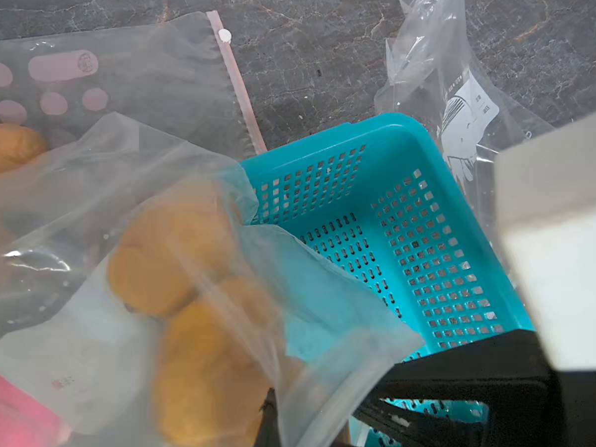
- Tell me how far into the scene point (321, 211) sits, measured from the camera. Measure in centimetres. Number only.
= 36.0
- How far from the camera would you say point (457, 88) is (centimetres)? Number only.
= 35.8
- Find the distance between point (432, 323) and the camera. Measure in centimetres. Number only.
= 34.2
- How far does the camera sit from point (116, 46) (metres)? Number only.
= 0.377
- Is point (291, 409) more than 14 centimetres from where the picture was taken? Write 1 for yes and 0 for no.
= 0
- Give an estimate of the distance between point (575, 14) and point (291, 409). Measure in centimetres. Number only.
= 70.9
